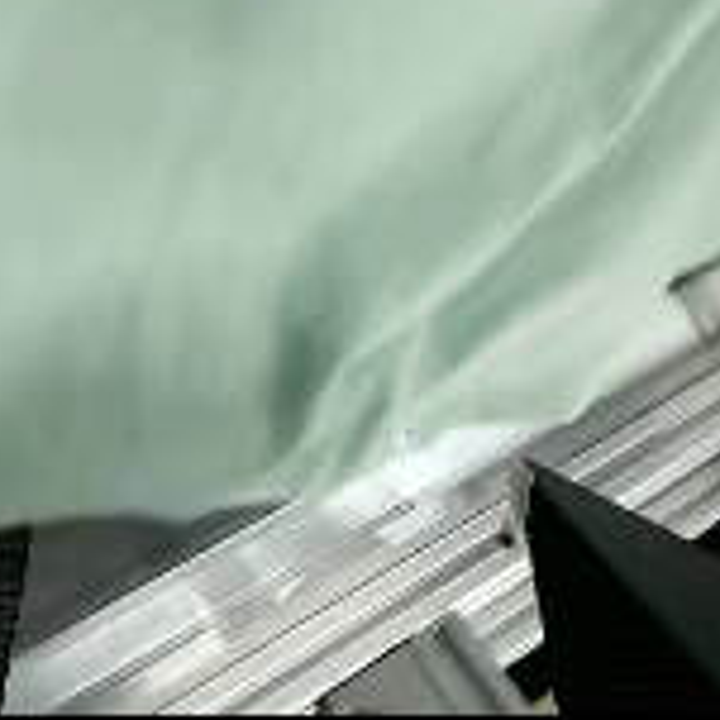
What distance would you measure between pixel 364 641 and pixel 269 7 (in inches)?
9.56

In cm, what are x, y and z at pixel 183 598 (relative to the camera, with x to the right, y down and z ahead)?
(-4.1, 5.6, 26.6)

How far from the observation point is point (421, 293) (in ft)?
0.70

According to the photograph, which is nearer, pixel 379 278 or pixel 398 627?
pixel 379 278

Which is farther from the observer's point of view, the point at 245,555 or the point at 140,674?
the point at 245,555

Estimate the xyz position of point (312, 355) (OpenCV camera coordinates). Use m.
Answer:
(-0.009, -0.001, 0.204)

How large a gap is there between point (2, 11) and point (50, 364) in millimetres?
61

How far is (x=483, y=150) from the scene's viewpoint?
0.19 meters

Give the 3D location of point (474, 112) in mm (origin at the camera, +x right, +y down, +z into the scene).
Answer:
(17, -38, 175)

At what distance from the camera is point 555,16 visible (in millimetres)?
169

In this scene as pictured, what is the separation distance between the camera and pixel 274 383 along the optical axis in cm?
20.5

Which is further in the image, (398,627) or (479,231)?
(398,627)

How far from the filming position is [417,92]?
0.16 metres

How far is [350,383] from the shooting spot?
22.3cm

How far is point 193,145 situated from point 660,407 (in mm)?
281

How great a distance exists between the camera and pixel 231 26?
0.426 ft

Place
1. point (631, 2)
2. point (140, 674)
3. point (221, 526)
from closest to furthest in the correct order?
point (140, 674), point (631, 2), point (221, 526)

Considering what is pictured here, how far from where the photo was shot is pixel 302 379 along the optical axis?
0.21m

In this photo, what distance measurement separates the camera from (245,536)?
0.26 metres

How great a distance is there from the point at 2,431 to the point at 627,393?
23.5cm

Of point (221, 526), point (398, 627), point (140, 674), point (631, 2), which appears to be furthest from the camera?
point (398, 627)

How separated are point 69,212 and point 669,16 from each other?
0.11 meters

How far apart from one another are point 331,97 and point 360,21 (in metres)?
0.01
